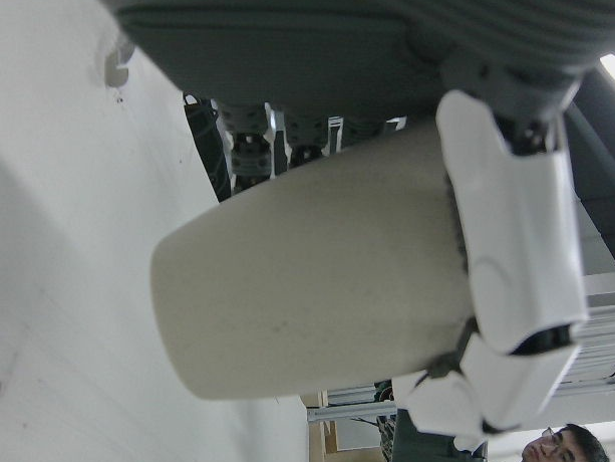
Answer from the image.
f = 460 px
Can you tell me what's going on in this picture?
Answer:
A robotic hand with white and dark parts holds a pale beige, cup-like object above a white surface, with a room and part of a person in the background.
What's the depth to the point at (x=183, y=146)? Report lengths in inches. Roughly is fine.
Answer:
Approx. 23 in.
Find the real distance, not the image one, between the point at pixel (x=315, y=296) and the point at (x=434, y=86). Report lengths in inches. Roughly is fine.
Answer:
Approx. 2 in.
Which one is less deep in the scene, the point at (x=396, y=49) or the point at pixel (x=315, y=296)?
Answer:
The point at (x=396, y=49).
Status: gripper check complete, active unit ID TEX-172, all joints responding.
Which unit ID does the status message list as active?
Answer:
The active unit ID is TEX-172.
Looking at this photo, is the point at (x=38, y=397) farther from the camera than the point at (x=434, y=86)? Answer yes or no.
Answer:
Yes.
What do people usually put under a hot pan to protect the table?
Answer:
A trivet
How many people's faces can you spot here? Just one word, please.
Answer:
One
